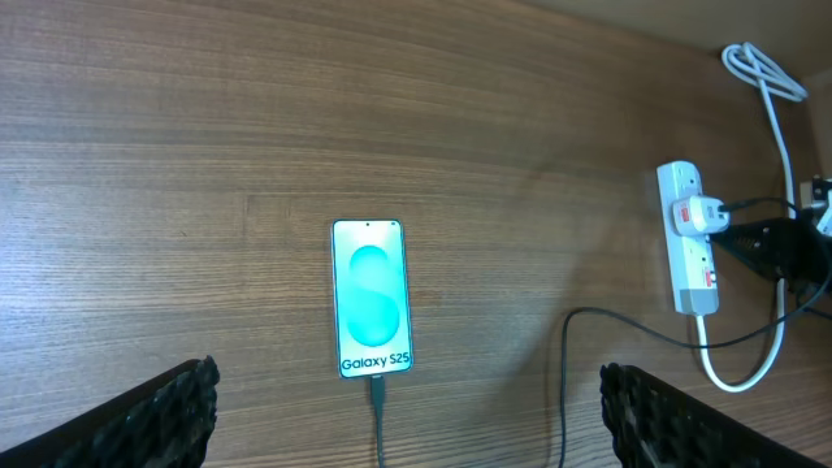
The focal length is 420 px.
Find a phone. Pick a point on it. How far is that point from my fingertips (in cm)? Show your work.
Where the fingertips would meet: at (412, 384), depth ≈ 9.5 cm
Phone: at (368, 239), depth ≈ 40.5 cm
Ahead = object depth - fingertip depth = 40.5 - 9.5 = 31.0 cm
Right of the fingertips ≈ -4.5 cm
Down from the fingertips ≈ -2.9 cm
Distance = sqrt(ahead^2 + right^2 + down^2) = sqrt(31.0^2 + (-4.5)^2 + (-2.9)^2) = 31.5 cm
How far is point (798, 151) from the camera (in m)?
0.727
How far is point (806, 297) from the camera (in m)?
0.498
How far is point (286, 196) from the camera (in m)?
0.391
